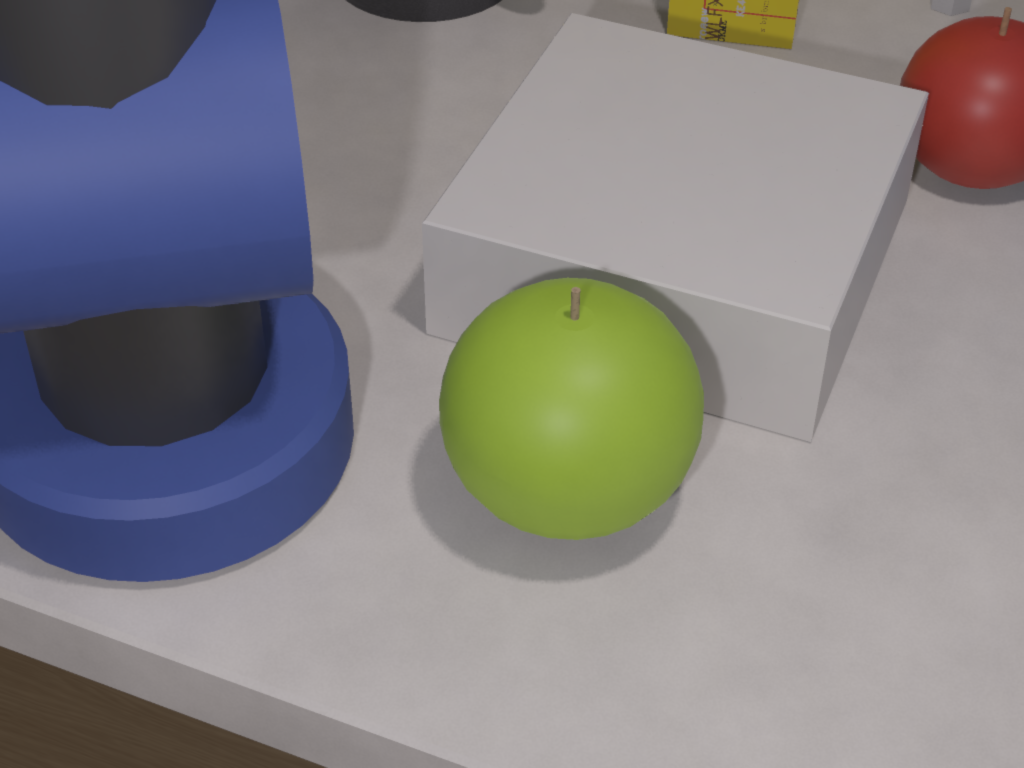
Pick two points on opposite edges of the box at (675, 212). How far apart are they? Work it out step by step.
Real size ≈ 14.2 cm
Endpoints: (471, 155), (878, 270)
Apparent size = sqrt((878 - 471)^2 + (270 - 155)^2) = 423 px
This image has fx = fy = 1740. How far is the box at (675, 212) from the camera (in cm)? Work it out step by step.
Depth = focal length * real size / apparent size = 1740 * 14.2 / 423 = 58.4 cm
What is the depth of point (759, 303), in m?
0.528
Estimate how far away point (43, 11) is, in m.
0.413
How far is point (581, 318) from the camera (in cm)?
48.9
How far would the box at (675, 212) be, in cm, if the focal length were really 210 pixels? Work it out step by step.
Depth = focal length * real size / apparent size = 210 * 14.2 / 423 = 7.0 cm
